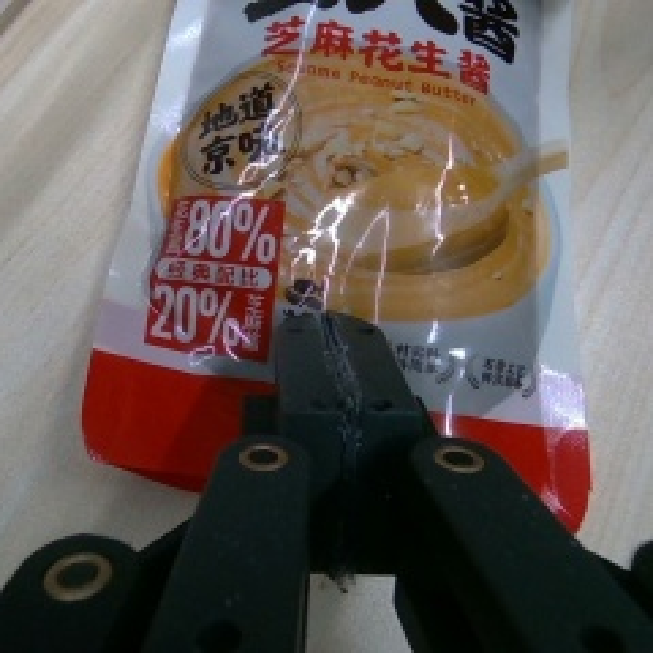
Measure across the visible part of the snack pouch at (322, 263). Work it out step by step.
True size: about 9.6 cm
Endpoints: (112, 263), (570, 263)
Size in pixels = 570 - 112 = 458 px
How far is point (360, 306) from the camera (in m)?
0.099
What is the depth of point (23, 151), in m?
0.124
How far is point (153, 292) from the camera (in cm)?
10.9
